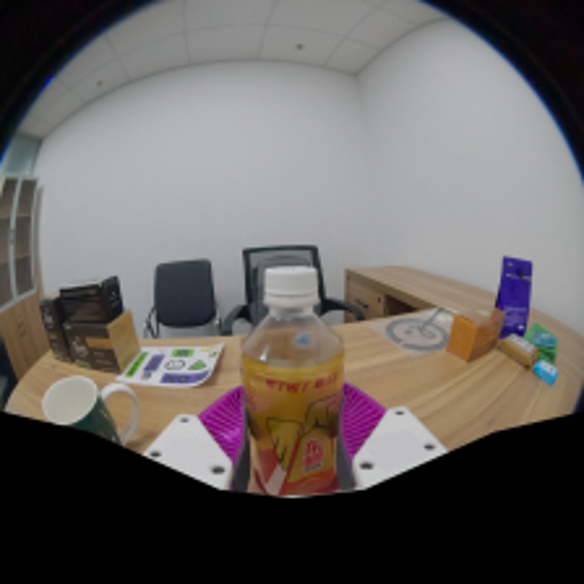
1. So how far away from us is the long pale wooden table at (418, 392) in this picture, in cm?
It's 25.7cm away.
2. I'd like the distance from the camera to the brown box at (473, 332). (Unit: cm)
Close to 28.7cm.
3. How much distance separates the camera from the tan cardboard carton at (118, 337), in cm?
Around 30.8cm.
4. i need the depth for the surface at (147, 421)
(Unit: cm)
The surface at (147, 421) sits about 20.9cm away.
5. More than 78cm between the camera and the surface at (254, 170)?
Yes
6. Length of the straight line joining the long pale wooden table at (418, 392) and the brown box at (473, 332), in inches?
Around 5.9in.
